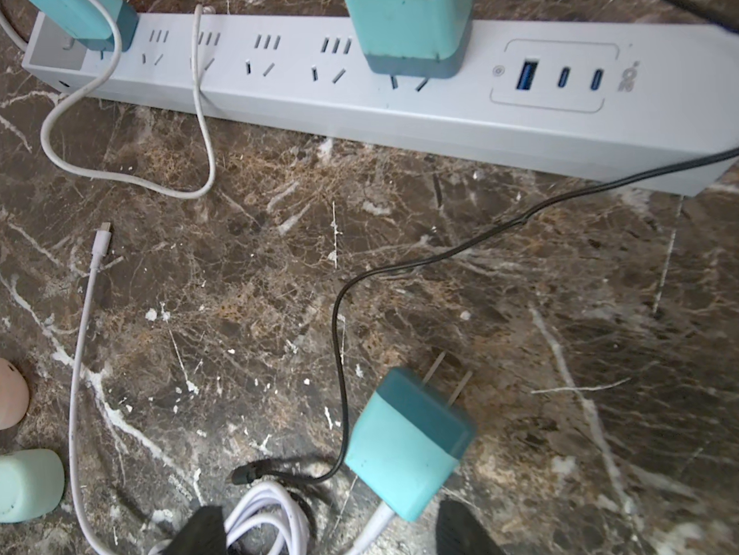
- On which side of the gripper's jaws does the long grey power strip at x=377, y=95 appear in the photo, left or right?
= right
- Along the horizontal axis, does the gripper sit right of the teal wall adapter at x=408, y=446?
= No
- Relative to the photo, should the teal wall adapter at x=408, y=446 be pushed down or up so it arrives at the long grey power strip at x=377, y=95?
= up
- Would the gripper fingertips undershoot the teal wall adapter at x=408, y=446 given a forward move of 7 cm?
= No
